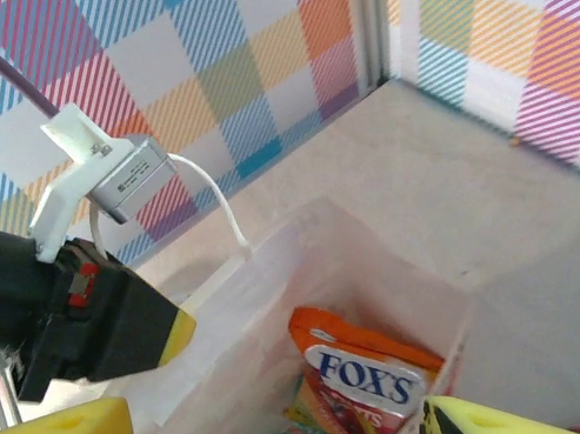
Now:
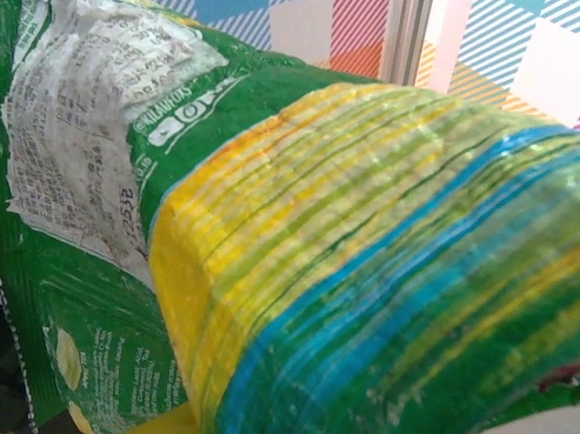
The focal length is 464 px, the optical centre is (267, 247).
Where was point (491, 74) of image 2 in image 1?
out of view
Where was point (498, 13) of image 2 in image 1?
out of view
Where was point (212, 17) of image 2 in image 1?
out of view
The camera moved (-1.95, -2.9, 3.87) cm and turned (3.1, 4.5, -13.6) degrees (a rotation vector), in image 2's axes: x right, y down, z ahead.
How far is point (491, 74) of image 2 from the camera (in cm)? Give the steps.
In image 1: out of view, so can't triangulate
Depth ≈ 55.4 cm
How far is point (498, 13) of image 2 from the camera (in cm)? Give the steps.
In image 1: out of view, so can't triangulate
Depth ≈ 51.4 cm
